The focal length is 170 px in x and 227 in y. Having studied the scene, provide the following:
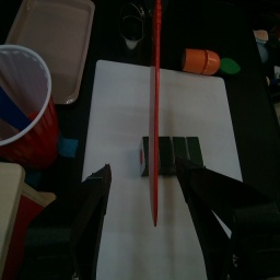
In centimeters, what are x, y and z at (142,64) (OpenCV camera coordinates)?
(0.6, -13.3, 37.9)

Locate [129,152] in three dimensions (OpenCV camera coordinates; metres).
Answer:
(-0.019, 0.013, 0.304)

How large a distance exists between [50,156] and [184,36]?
1.232ft

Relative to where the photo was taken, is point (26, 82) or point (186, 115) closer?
point (26, 82)

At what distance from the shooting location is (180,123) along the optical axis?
0.34 m

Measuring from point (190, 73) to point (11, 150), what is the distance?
35.2 cm

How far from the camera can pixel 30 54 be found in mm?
217

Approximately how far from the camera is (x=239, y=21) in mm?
483

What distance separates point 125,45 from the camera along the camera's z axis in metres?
0.37

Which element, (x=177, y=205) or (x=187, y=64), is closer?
(x=177, y=205)

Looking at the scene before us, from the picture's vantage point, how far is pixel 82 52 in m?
0.37

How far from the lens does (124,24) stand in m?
0.40

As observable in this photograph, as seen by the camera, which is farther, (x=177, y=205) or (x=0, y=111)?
(x=177, y=205)

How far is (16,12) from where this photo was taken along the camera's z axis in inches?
15.28

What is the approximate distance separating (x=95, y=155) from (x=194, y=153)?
0.17m

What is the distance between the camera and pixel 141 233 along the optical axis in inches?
10.34

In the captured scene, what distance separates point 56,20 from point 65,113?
19.9 cm
